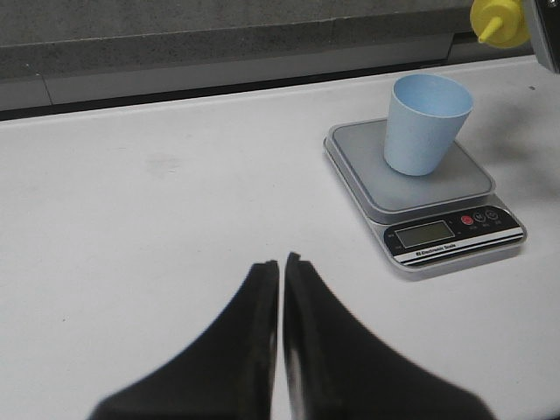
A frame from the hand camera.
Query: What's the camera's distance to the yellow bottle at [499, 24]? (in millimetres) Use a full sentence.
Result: The distance from the camera to the yellow bottle at [499, 24] is 381 millimetres.
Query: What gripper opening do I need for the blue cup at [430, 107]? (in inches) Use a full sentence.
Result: To fit around the blue cup at [430, 107], the fingers should spread 2.5 inches.
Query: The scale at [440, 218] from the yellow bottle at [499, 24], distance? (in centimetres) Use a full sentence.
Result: In the real scene, the scale at [440, 218] and the yellow bottle at [499, 24] are separated by 18.3 centimetres, point to point.
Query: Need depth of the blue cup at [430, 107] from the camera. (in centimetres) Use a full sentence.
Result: Looking through the camera, the blue cup at [430, 107] is about 44.1 centimetres away.
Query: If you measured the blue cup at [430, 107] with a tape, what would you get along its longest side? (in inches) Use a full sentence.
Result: The longest measurement of the blue cup at [430, 107] is around 3.9 inches.
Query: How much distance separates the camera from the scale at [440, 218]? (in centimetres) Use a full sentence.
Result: In this image, the depth of the scale at [440, 218] is roughly 42.8 centimetres.
